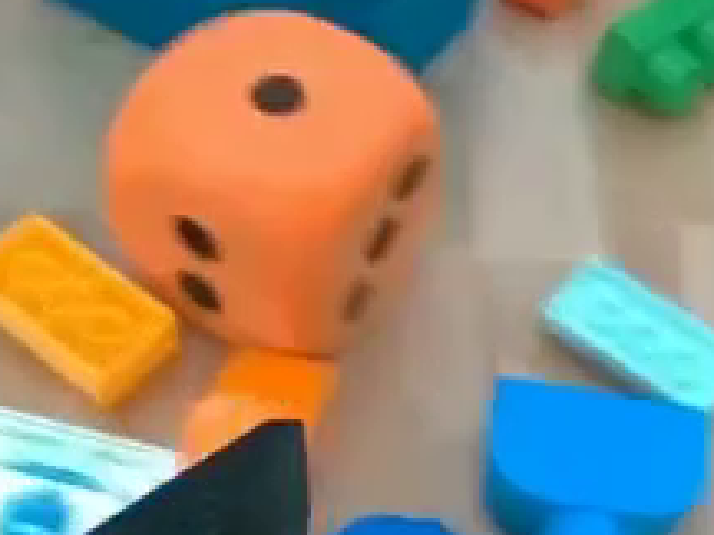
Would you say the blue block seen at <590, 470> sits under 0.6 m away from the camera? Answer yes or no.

Yes.

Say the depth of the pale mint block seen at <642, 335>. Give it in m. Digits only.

0.35

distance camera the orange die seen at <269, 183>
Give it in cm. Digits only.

30

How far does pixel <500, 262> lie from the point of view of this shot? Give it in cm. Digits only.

38

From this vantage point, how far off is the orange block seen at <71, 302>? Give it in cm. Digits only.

34

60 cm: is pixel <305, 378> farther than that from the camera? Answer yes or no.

No.

